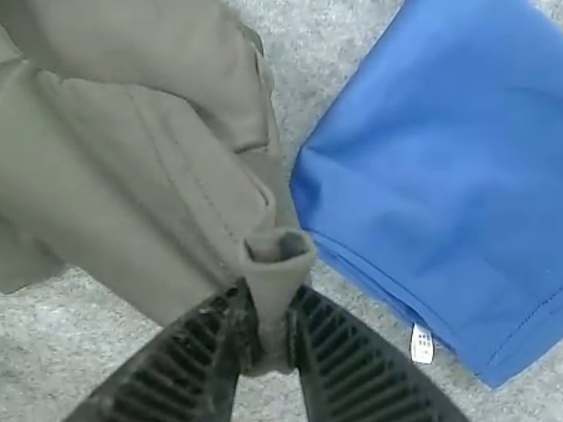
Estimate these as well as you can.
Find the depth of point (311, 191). Roughly 23.6 centimetres.
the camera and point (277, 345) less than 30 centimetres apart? yes
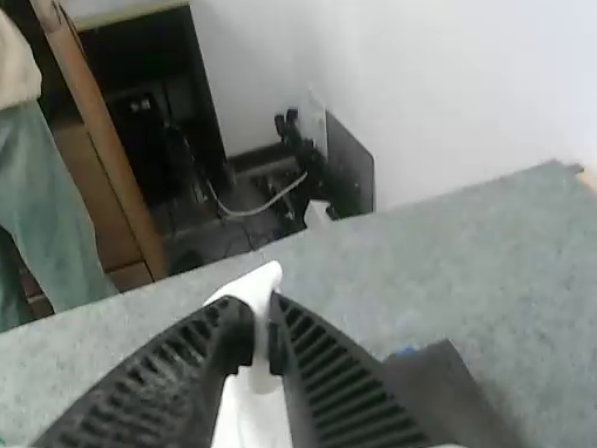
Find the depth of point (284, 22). Roughly 148.8 centimetres.
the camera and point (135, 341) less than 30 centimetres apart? no
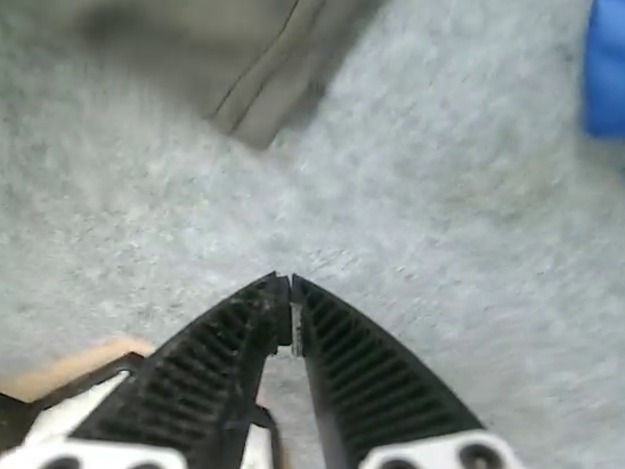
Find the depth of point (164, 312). Roughly 20.1 centimetres.
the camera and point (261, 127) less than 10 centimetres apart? no
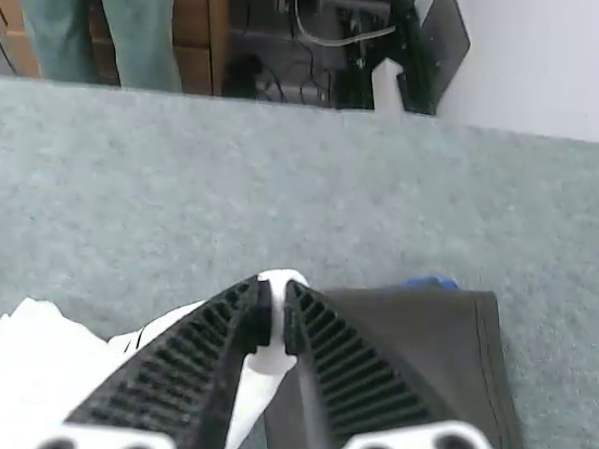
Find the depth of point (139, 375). Roughly 9.2 centimetres.
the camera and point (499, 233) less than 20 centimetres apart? no
